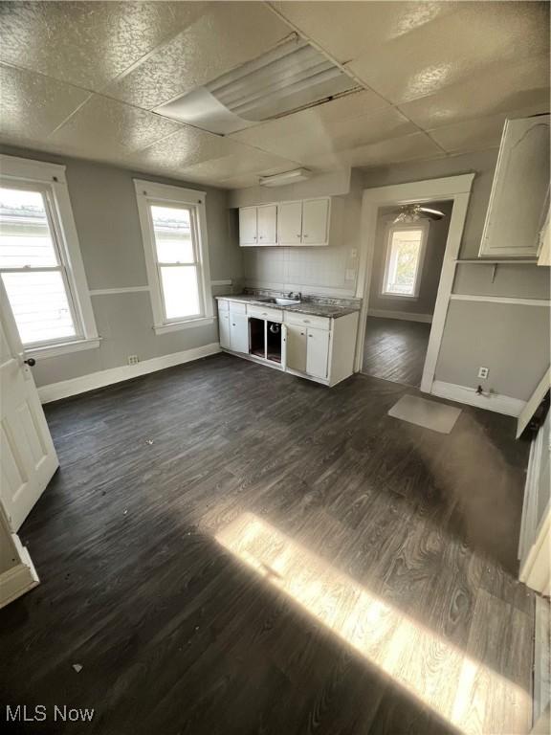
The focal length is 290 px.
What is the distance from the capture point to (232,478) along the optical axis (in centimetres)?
216

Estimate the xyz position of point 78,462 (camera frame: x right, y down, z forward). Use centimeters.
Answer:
(-158, 77, 233)

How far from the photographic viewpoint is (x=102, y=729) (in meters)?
1.02

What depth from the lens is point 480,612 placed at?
136 cm

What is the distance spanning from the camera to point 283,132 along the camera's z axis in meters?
2.22

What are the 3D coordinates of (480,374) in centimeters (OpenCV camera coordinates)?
(216, 8, 304)

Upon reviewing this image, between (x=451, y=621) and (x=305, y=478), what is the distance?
3.51 ft

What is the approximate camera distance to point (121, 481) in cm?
213

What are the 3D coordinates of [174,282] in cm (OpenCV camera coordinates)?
(-145, -122, 415)

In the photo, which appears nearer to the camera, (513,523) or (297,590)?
(297,590)

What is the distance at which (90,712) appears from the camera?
106 centimetres

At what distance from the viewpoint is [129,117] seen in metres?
2.02

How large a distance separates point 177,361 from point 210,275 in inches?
56.4

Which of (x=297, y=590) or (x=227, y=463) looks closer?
(x=297, y=590)

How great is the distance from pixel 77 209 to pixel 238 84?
2.40 meters

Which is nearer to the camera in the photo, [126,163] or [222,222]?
[126,163]

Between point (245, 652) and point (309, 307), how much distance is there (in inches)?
129

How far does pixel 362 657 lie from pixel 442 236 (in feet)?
23.6

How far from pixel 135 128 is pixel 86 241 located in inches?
58.1

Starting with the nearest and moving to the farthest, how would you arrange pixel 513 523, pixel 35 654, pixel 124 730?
pixel 124 730, pixel 35 654, pixel 513 523

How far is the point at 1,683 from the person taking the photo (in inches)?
44.2

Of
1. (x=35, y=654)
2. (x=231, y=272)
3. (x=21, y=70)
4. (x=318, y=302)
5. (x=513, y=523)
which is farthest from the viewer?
(x=231, y=272)

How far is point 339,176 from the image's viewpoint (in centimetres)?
321
